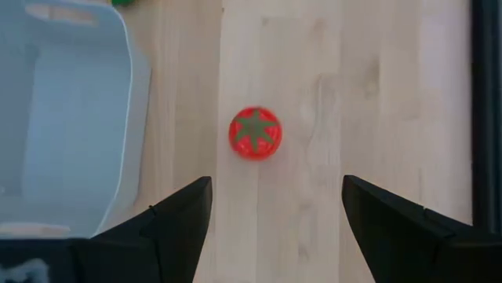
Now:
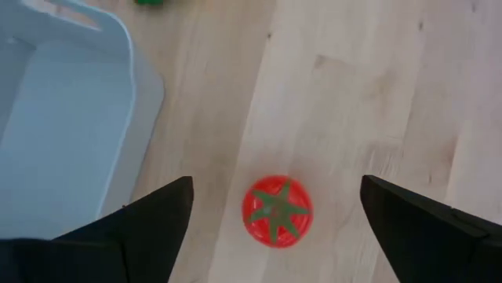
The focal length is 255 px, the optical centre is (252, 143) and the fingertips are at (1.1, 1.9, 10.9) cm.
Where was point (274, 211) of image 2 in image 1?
[251, 128]
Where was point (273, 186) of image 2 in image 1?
[247, 113]
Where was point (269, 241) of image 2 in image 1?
[253, 153]
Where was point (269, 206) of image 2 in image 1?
[248, 126]
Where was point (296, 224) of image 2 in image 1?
[269, 133]
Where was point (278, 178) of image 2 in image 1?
[250, 108]
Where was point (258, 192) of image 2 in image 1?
[237, 119]
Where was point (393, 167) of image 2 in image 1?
[336, 90]
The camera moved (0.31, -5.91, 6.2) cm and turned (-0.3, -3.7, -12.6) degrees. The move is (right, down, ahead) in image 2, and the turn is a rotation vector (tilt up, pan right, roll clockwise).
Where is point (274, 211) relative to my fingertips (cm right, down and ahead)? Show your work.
Match in image 1: (251, 128)
Lens distortion: small
Corrected for the turn = (251, 128) rotated by (0.3, 3.7, 12.6) degrees = (271, 129)
Parallax in y = 129 - 211 = -82 px
Pixels from centre = 129 - 143 = -14 px
Depth = (focal length * move down - pixels from centre * move ahead) / parallax = (255 * (-5.91) - (-14) * 6.2) / (-82) = (-1507.05 - (-86.8)) / (-82) = -1420.25 / (-82) = 17.3 cm
Right of the camera = (x - centre x) * depth / focal length = (274 - 252) * 17.3 / 255 = 1.5 cm
Down from the camera = (y - centre y) * depth / focal length = (211 - 143) * 17.3 / 255 = 4.6 cm
From the fingertips = (right, down, depth) - fingertips = (1.5, 4.6, 17.3) - (1.1, 1.9, 10.9) = (0.4, 2.7, 6.4) cm
Between the fingers? no
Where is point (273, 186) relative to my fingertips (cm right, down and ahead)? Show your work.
Match in image 1: (247, 113)
Lens distortion: small
Corrected for the turn = (247, 113) rotated by (0.3, 3.7, 12.6) degrees = (270, 113)
Parallax in y = 113 - 186 = -73 px
Pixels from centre = 113 - 143 = -30 px
Depth = (focal length * move down - pixels from centre * move ahead) / parallax = (255 * (-5.91) - (-30) * 6.2) / (-73) = (-1507.05 - (-186)) / (-73) = -1321.05 / (-73) = 18.1 cm
Right of the camera = (x - centre x) * depth / focal length = (273 - 252) * 18.1 / 255 = 1.5 cm
Down from the camera = (y - centre y) * depth / focal length = (186 - 143) * 18.1 / 255 = 3.1 cm
From the fingertips = (right, down, depth) - fingertips = (1.5, 3.1, 18.1) - (1.1, 1.9, 10.9) = (0.4, 1.2, 7.2) cm
Between the fingers? no
